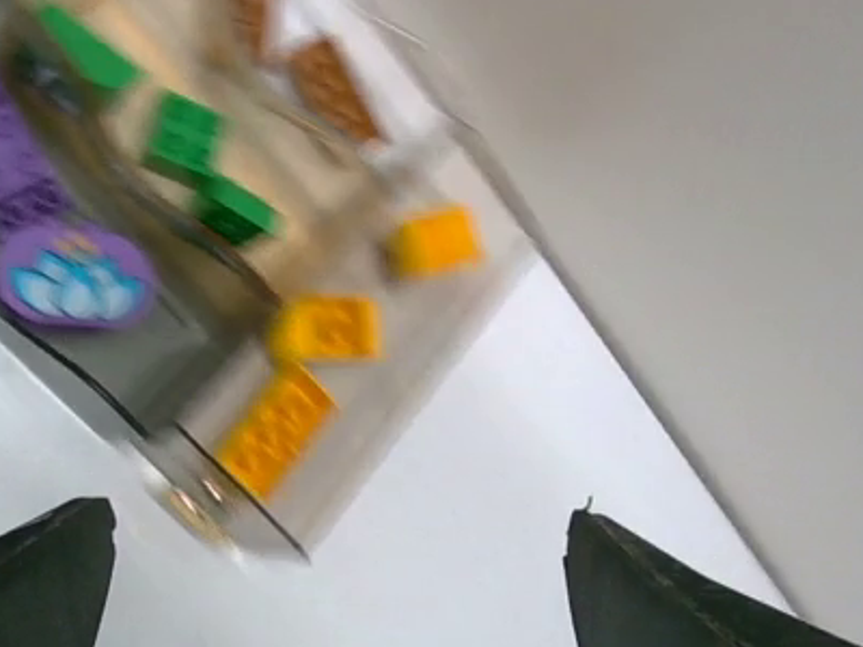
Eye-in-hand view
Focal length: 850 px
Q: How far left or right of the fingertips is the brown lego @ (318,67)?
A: Left: 0.9 inches.
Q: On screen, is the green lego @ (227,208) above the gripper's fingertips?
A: Yes.
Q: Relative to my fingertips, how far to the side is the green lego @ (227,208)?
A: Left: 2.2 inches.
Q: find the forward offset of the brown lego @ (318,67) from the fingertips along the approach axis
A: 13.4 inches.
